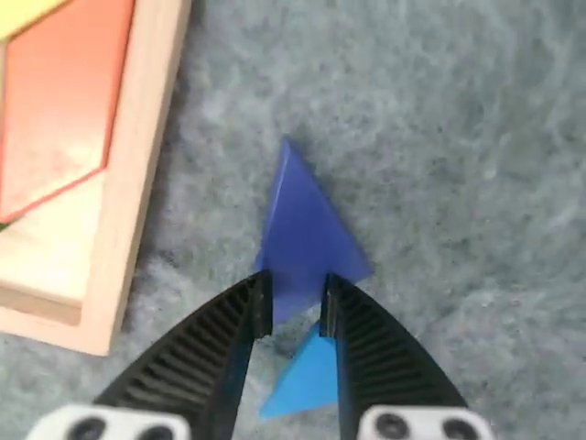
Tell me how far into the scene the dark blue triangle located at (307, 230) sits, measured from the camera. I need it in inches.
About 4.4 inches.
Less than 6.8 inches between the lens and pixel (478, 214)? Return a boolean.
true
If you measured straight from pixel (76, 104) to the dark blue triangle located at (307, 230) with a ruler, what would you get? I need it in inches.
It comes to 2.5 inches.
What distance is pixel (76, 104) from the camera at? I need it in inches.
The camera is 3.8 inches from pixel (76, 104).
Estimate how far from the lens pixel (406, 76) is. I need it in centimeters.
10.1 centimeters, roughly.
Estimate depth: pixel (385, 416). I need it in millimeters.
It's about 73 millimeters away.
